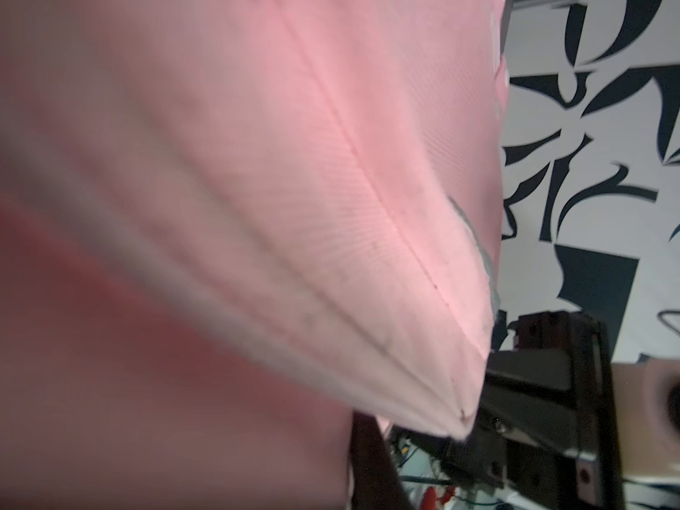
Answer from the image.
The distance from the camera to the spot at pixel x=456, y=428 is 10.7 cm.
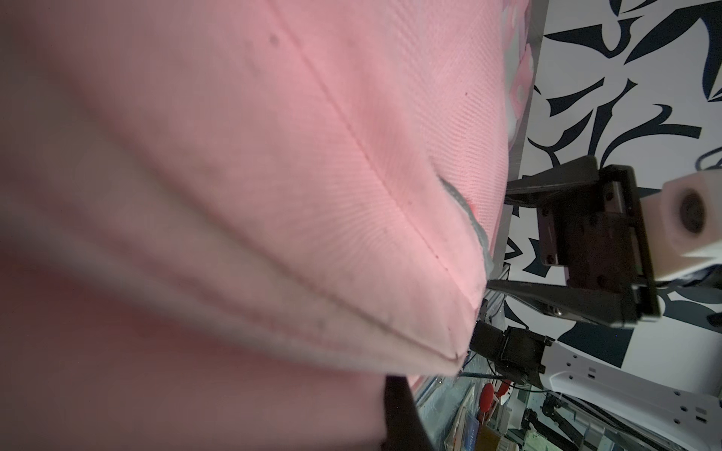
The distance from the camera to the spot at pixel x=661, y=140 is 53.4 cm.
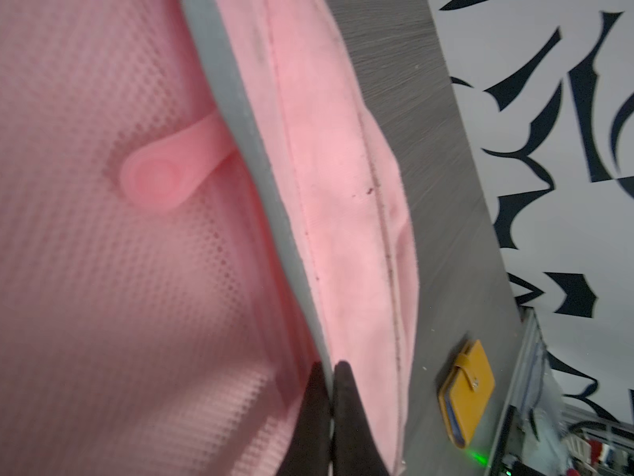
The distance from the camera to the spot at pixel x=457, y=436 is 31.2 cm.
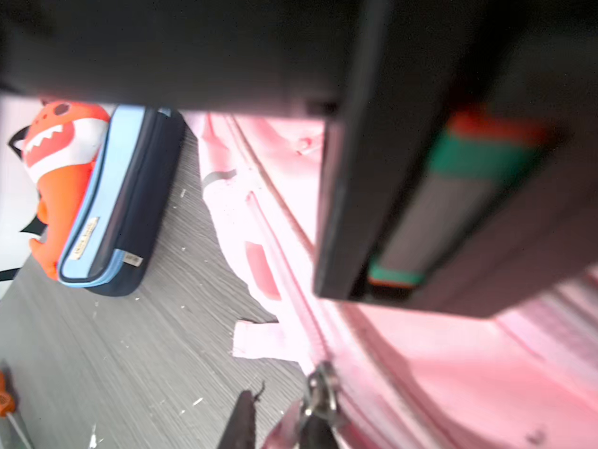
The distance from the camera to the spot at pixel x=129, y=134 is 35.0 cm.
